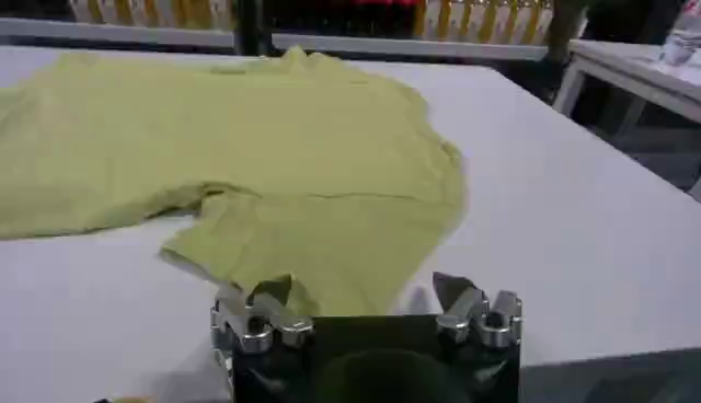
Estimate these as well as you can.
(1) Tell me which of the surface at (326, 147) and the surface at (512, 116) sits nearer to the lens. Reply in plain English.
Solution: The surface at (326, 147) and the surface at (512, 116) differ in depth, and the closer of them is the surface at (326, 147).
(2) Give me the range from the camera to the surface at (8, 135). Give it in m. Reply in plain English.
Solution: The distance from the camera to the surface at (8, 135) is 0.336 m.
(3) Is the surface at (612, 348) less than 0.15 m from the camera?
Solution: no
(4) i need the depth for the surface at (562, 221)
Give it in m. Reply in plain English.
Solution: The camera sees the surface at (562, 221) at a depth of 0.314 m.
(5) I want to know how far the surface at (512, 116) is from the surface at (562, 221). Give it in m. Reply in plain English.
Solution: A straight line from the surface at (512, 116) to the surface at (562, 221) would be 0.248 m long.
